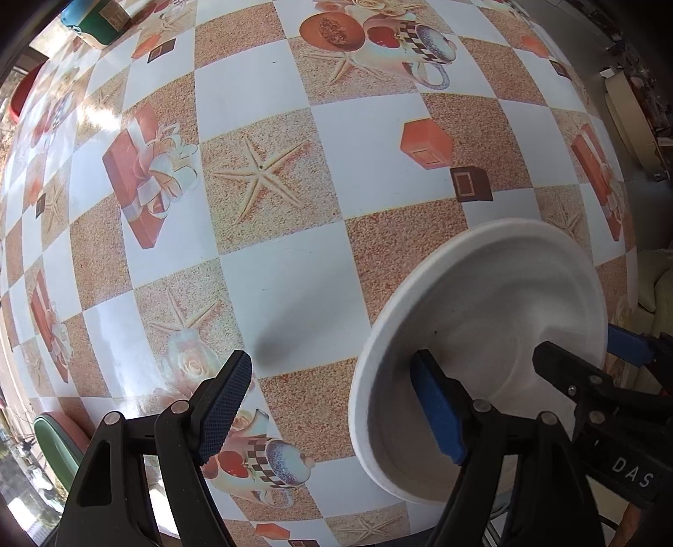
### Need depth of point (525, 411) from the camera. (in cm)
Approximately 11.3 cm

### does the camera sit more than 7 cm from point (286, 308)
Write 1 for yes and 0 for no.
1

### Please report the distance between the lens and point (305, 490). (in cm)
Approximately 14.3 cm

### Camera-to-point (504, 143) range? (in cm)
Approximately 11.6 cm

